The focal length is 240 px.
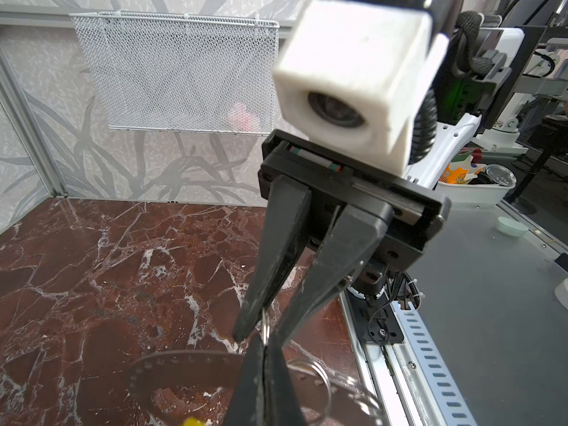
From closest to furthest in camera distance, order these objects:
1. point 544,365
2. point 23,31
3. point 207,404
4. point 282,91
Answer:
point 282,91
point 207,404
point 544,365
point 23,31

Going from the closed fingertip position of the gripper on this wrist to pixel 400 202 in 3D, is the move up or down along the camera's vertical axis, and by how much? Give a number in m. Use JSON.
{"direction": "up", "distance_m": 0.055}

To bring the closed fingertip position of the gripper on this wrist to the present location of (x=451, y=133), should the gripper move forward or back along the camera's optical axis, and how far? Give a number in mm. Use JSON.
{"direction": "forward", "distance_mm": 120}

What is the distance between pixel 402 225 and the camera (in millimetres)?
132

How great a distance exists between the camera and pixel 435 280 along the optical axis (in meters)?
0.503

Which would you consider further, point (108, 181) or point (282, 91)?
point (108, 181)

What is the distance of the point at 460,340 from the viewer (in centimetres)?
40.8

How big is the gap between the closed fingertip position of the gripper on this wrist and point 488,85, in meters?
0.236

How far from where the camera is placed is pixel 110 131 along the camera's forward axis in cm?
58.1

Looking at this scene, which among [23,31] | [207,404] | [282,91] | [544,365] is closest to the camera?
[282,91]

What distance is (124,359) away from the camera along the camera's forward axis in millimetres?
322

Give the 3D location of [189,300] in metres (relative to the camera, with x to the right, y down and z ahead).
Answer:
(-0.167, 0.143, 0.404)

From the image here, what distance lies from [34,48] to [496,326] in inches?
40.42

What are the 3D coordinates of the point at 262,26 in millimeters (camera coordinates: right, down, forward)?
(-42, -327, 445)

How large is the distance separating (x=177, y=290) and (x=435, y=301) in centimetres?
47.1

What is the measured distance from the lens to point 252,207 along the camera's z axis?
2.070 feet

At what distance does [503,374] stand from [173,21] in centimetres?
77.3

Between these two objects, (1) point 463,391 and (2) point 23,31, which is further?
(2) point 23,31

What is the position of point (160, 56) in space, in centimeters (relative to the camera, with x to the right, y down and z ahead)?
(-25.9, -30.4, 47.7)

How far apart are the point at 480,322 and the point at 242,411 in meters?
0.529

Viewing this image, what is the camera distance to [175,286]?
1.385 ft

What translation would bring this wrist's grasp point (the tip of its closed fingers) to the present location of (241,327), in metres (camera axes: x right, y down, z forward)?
(-0.012, -0.001, 0.017)

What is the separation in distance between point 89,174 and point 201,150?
0.331m

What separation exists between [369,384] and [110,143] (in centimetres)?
74.2

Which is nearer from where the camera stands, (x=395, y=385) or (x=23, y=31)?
(x=395, y=385)

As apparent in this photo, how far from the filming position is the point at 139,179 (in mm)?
655

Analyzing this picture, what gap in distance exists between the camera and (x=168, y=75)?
500 mm
